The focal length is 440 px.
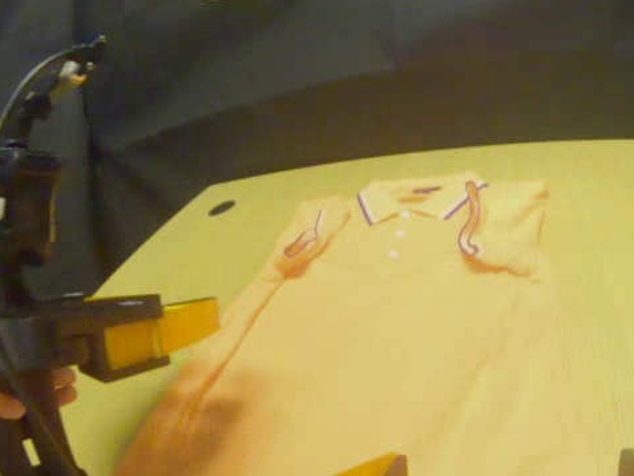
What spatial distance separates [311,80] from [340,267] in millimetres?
446

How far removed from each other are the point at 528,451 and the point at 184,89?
0.893 m

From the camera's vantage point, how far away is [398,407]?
10.37 inches

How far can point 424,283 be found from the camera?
37.3 centimetres

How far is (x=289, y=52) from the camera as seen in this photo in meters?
0.708

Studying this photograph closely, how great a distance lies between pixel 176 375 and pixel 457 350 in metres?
0.268

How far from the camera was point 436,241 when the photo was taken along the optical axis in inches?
16.98

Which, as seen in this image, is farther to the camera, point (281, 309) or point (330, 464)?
point (281, 309)

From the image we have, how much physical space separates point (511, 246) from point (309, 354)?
216 mm

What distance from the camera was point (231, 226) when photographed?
2.197ft

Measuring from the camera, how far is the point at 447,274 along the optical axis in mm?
374

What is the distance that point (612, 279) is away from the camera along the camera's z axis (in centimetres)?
29.1

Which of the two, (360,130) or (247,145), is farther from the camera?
(247,145)

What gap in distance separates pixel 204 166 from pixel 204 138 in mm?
72

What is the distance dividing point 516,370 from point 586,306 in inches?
3.60

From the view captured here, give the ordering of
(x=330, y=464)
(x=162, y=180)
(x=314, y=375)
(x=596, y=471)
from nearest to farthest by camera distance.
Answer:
(x=596, y=471), (x=330, y=464), (x=314, y=375), (x=162, y=180)

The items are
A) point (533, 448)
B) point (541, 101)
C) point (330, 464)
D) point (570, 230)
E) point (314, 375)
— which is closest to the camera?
point (533, 448)

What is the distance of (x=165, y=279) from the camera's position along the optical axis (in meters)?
0.588

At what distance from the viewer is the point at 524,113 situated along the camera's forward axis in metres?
0.616

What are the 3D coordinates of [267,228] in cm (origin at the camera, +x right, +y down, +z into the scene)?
(-7.2, -1.7, 61.3)

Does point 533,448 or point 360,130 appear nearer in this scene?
point 533,448

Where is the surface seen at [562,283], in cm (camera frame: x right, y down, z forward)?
(20.3, 4.2, 30.9)

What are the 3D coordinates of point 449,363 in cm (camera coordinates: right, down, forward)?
(9.1, 10.2, 28.0)
